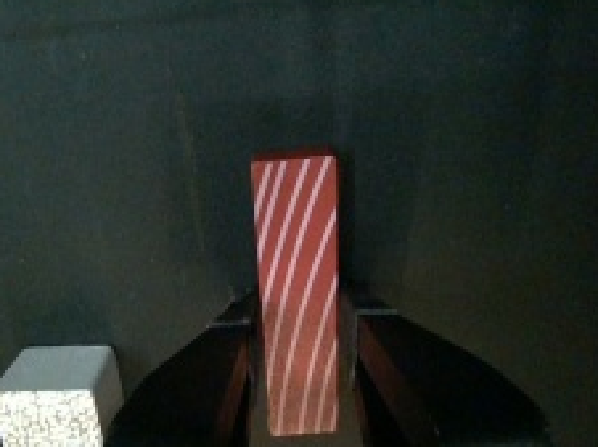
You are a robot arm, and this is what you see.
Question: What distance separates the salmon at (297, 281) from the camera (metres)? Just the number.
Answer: 0.127

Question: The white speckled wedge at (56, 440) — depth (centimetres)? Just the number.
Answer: 13.6

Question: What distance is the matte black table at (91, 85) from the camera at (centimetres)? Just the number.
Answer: 12.2

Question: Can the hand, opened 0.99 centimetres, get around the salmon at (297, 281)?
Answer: no

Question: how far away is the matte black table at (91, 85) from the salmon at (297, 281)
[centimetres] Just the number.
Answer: 7.5

